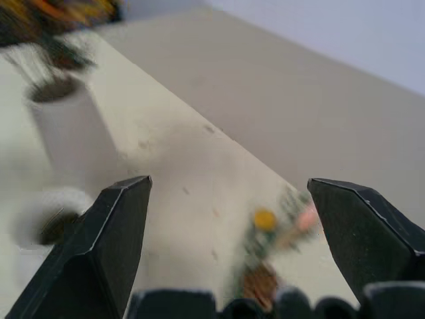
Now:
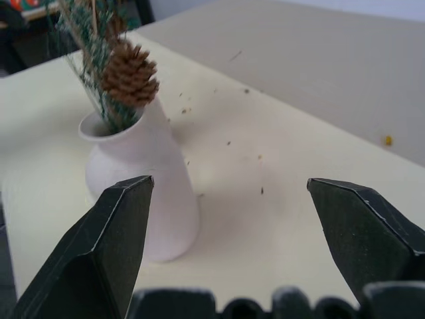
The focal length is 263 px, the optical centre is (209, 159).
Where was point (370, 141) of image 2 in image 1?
[295, 178]
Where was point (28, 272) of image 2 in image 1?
out of view
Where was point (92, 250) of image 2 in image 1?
on the gripper
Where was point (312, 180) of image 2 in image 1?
on the gripper
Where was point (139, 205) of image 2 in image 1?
on the gripper
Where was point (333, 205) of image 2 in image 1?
on the gripper
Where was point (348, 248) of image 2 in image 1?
on the gripper
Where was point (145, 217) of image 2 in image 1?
on the gripper
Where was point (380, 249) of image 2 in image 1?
on the gripper
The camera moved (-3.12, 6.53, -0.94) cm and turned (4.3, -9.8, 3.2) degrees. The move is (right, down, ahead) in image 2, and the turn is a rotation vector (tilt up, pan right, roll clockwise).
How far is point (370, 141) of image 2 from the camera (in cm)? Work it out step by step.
In image 1: (295, 178)
Lens distortion: small
Without the rotation = (295, 178) rotated by (-4.3, 9.8, -3.2) degrees = (351, 194)
Disparity in y = 194 - 141 = 53 px
Pixels from centre = 194 - 159 = 35 px
Depth = (focal length * move down - pixels from centre * move ahead) / disparity = (263 * 6.53 - 35 * (-0.94)) / 53 = (1717.39 - (-32.9)) / 53 = 1750.29 / 53 = 33.0 cm
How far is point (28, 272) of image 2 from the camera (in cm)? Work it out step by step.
In image 1: out of view, so can't triangulate
Depth ≈ 25.8 cm
